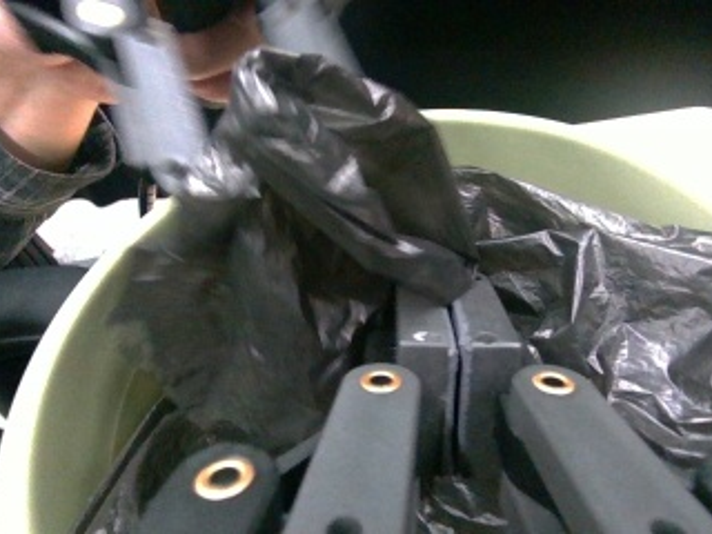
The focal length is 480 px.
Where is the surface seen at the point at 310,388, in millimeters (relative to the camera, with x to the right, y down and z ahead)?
(-10, 28, 111)

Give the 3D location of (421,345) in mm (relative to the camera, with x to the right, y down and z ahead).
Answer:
(11, 13, 80)

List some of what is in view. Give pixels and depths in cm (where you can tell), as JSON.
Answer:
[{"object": "bag", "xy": [341, 167]}, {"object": "bin", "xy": [539, 139], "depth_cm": 19.0}]

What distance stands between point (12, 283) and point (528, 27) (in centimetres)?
101.2

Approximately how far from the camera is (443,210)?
94 mm

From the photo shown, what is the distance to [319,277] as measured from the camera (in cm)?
10.8

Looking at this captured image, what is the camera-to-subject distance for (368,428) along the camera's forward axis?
0.063 meters

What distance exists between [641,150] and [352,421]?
0.545 metres

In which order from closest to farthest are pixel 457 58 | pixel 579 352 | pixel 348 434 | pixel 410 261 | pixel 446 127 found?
1. pixel 348 434
2. pixel 410 261
3. pixel 579 352
4. pixel 446 127
5. pixel 457 58

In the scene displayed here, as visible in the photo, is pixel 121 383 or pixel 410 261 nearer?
pixel 410 261

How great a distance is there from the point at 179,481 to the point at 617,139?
1.876ft

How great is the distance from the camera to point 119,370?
0.162 metres

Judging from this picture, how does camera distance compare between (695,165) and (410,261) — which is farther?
(695,165)

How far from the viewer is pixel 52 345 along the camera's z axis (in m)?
0.142

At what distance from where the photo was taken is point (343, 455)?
2.33 inches

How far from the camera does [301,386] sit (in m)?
0.111

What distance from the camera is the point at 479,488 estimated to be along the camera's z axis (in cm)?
8.5

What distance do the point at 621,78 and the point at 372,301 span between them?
4.122 feet
